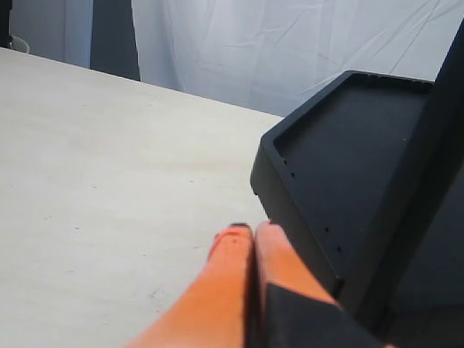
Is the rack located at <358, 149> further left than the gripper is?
No

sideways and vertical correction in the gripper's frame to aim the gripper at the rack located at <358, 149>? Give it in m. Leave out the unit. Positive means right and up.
(0.08, -0.05)

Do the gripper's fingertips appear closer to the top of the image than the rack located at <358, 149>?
No

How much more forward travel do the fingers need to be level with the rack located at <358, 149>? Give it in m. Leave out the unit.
0.19

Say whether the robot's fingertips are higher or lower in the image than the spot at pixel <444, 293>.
Higher

